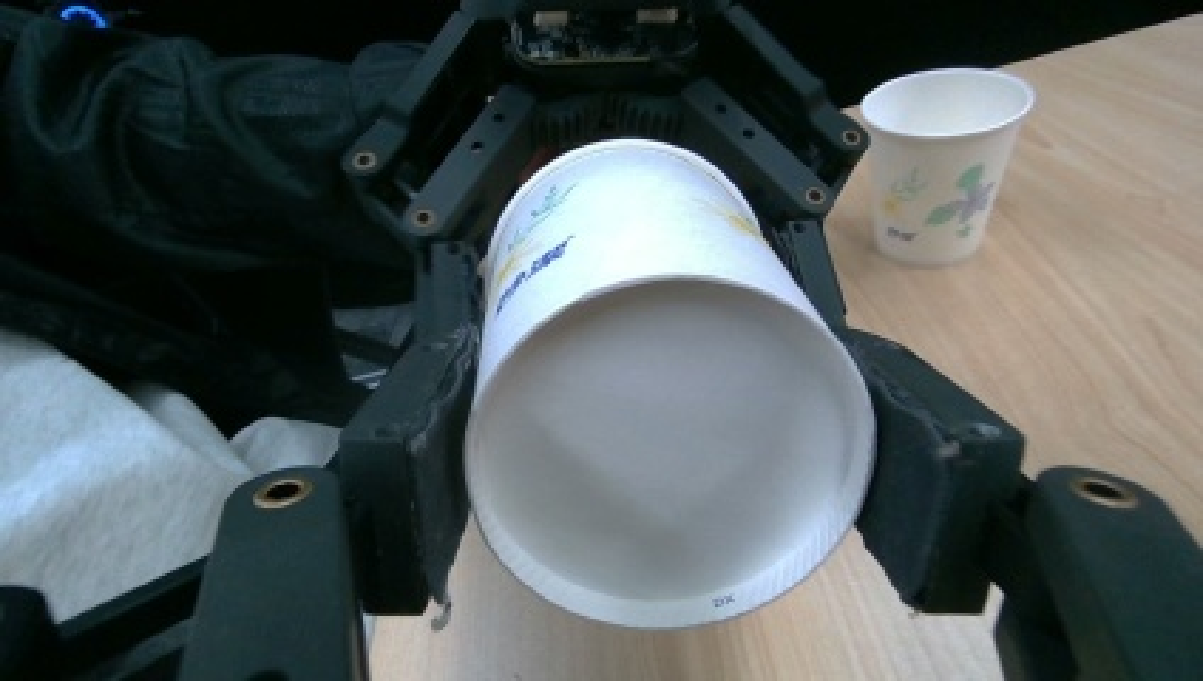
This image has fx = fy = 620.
How long is the single cup in actual size?
a: 20.8 cm
b: 9.8 cm
b
